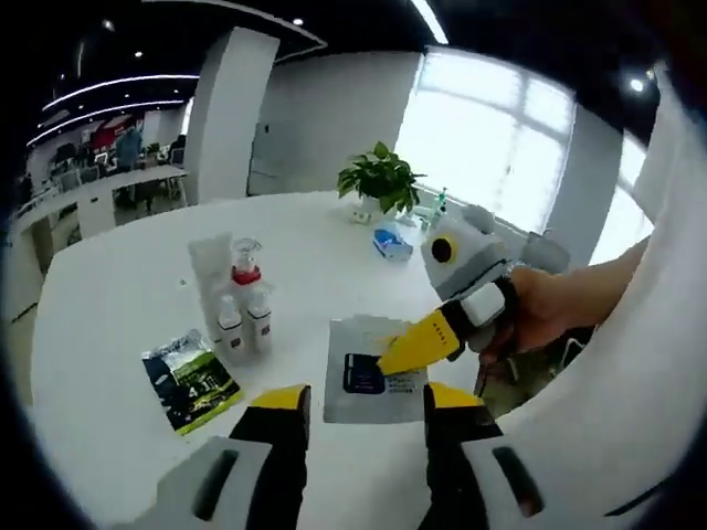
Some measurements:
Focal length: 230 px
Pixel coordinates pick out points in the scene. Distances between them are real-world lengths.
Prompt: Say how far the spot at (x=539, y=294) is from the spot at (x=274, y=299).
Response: Estimated: 17.2 inches.

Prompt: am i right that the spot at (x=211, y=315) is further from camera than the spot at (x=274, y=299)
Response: no

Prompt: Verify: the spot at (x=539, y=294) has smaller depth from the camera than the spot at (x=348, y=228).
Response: yes

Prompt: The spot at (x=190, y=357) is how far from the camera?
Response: Its depth is about 10.3 inches.

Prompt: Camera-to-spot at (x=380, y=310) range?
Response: I'd estimate 20.0 inches.

